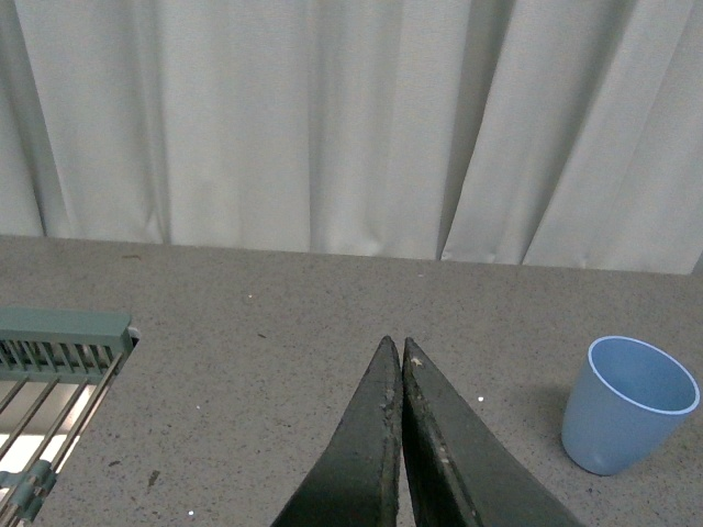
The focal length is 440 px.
**Is pixel (531, 259) further back in the scene than pixel (604, 159)? Write 1 for yes and 0 for no.**
1

**whats closer to the camera pixel (162, 198) or pixel (546, 344)**
Pixel (546, 344)

**How far from the camera would you say pixel (493, 189) is, in millimeters?**
Approx. 593 mm

**distance from camera to pixel (560, 222), in millimeters?**
Approx. 619 mm

**What's the distance from my viewpoint to pixel (348, 115), in millimeters?**
Approx. 549 mm

**Kindly provide the distance between pixel (560, 222) and pixel (493, 189). [millimeters]**
Approx. 115 mm

